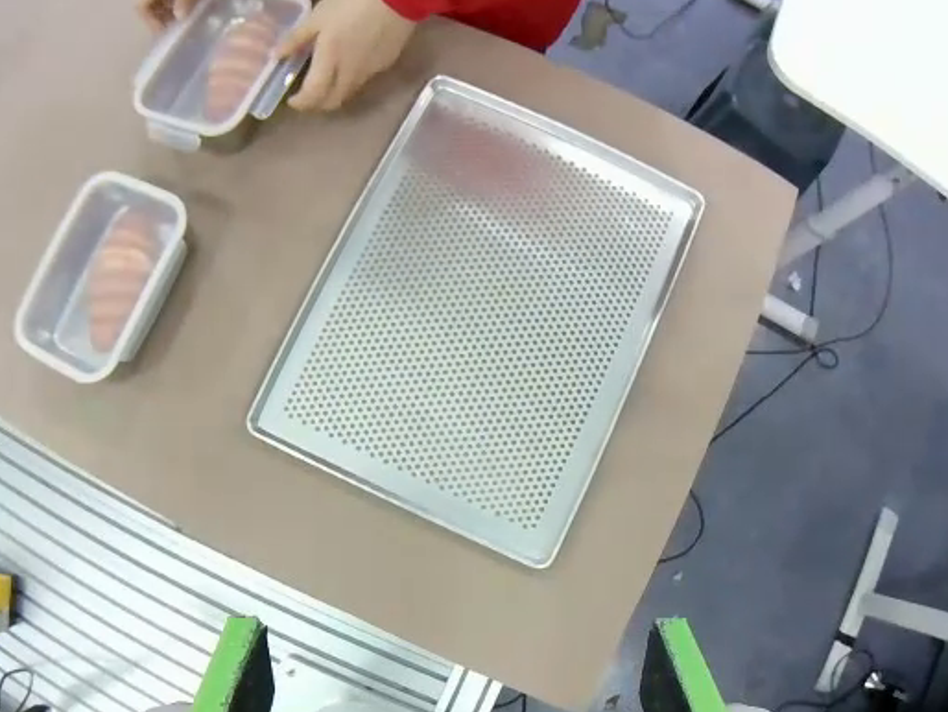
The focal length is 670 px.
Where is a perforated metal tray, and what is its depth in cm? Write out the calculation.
Position in the image: (452, 371)
Endpoints: (334, 246), (627, 385)
Span in pixels = √((627 - 334)² + (385 - 246)²) = 324 px
Real span ≈ 30.8 cm
Depth = focal length · real span / span in pixels = 670 · 30.8 / 324 = 63.7 cm
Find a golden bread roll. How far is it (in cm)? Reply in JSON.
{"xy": [130, 249], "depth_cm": 58.7}
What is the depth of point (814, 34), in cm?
65.6
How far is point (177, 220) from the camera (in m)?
0.55
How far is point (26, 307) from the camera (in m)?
0.54
